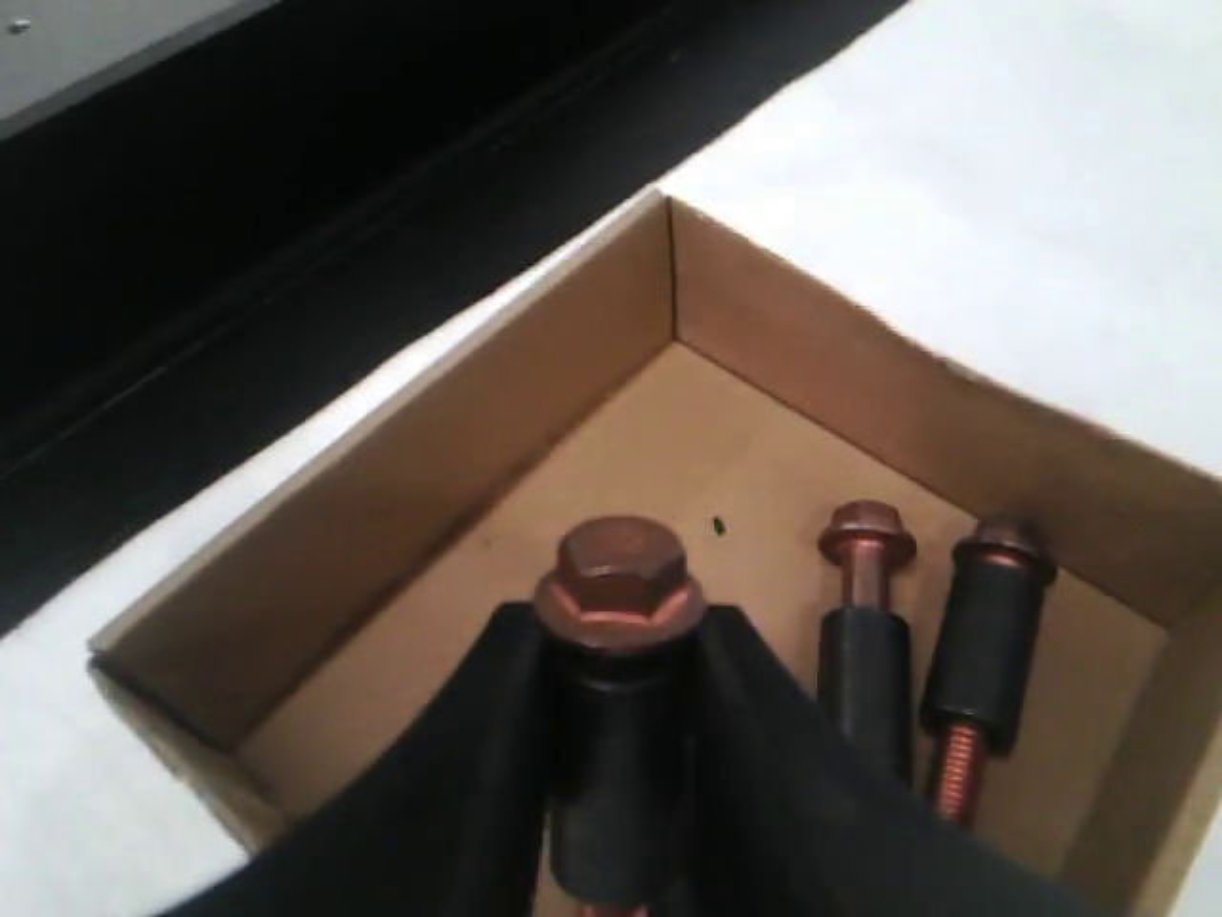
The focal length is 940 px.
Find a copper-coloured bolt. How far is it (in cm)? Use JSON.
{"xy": [867, 543], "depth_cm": 20.1}
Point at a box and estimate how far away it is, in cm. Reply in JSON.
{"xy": [680, 381], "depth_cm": 24.6}
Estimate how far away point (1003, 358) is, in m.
0.249
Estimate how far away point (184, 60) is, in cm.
27.4
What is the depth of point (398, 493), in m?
0.197
